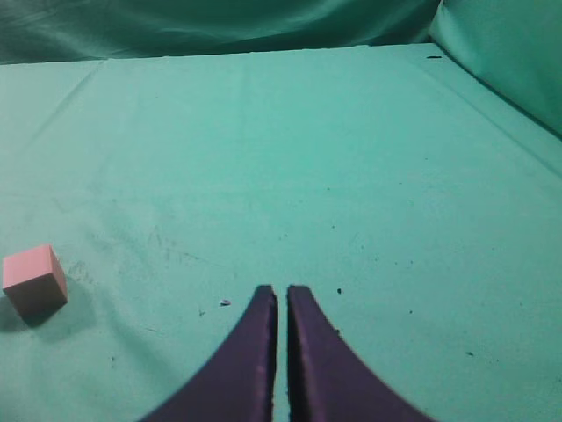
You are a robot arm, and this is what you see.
Is the cube block at (33, 281) on the left or right of the gripper as seen in the photo? Answer: left
Would the gripper still be short of the cube block at (33, 281) after advancing 2.3 in in the direction it points? Answer: yes
